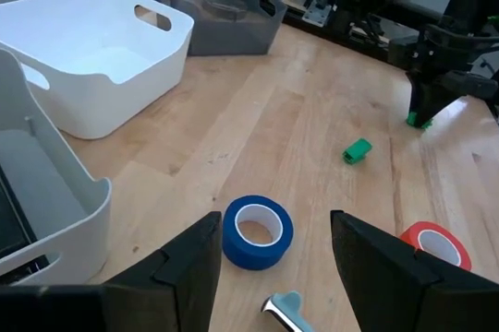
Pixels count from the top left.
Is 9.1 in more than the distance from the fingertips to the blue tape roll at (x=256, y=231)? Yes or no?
yes
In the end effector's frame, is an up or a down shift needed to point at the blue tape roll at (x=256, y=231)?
down
